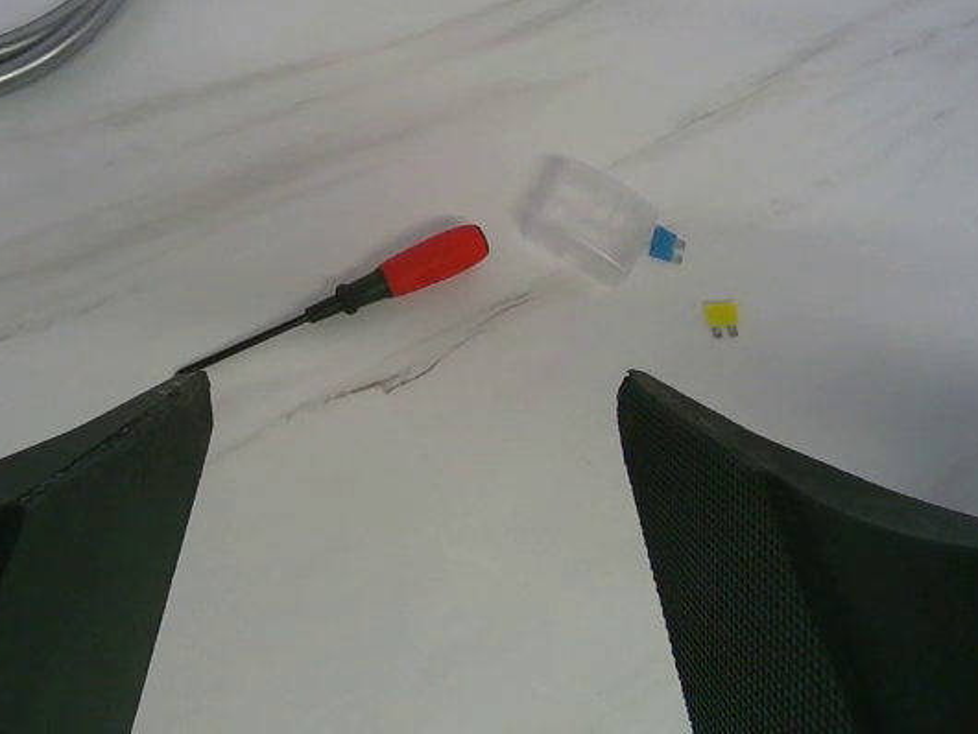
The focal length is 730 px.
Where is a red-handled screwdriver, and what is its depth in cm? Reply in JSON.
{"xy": [456, 249], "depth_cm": 36.5}
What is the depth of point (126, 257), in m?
0.36
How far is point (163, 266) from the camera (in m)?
0.36
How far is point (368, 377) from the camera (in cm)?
35.7
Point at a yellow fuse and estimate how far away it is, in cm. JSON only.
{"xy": [722, 319], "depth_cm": 40.0}
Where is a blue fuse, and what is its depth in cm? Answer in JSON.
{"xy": [665, 244], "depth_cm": 41.0}
